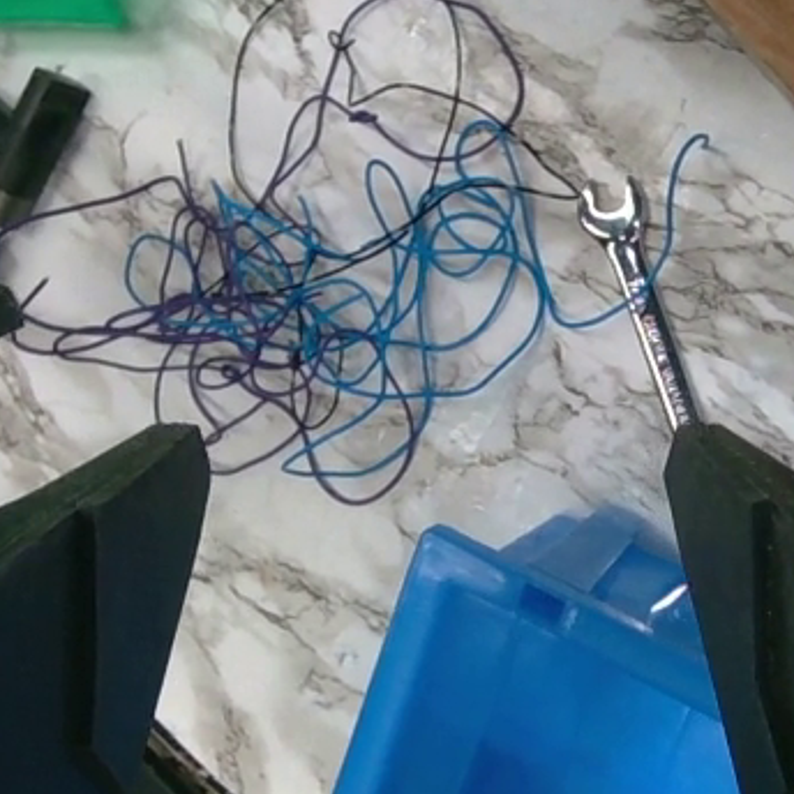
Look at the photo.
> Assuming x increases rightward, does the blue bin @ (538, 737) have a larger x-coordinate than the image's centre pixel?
yes
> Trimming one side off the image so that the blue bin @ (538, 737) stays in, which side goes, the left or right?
left
